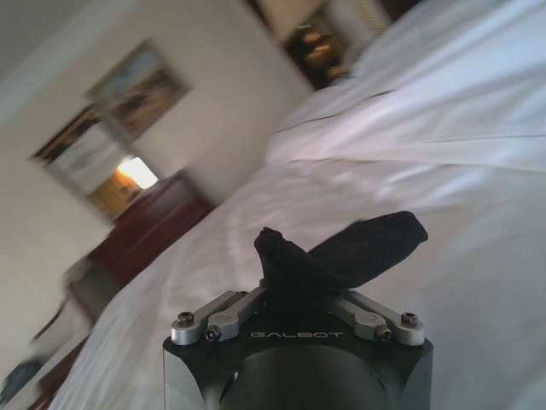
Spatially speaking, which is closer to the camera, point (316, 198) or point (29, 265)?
point (316, 198)

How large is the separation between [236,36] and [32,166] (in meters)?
2.35

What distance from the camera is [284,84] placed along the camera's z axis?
347.9cm

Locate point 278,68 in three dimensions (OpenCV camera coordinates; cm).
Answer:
(9.2, -143.7, 344.1)

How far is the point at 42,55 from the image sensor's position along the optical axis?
2.99 m

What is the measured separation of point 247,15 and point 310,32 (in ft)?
4.71

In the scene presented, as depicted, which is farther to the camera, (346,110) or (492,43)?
(346,110)

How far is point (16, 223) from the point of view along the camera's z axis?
3.23 meters

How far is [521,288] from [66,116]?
12.224ft

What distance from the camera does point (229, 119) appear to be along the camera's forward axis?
3446mm

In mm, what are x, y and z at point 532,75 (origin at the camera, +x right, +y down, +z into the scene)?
(265, -134, 335)

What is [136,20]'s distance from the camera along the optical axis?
3.14 m

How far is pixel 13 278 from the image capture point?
3.30 m

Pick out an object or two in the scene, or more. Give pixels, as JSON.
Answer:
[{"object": "black cloth", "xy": [350, 248]}]

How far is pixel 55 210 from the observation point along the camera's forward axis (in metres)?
3.28

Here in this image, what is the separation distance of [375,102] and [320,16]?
1951 millimetres

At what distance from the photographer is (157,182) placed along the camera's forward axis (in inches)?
133.67

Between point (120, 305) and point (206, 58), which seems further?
point (206, 58)
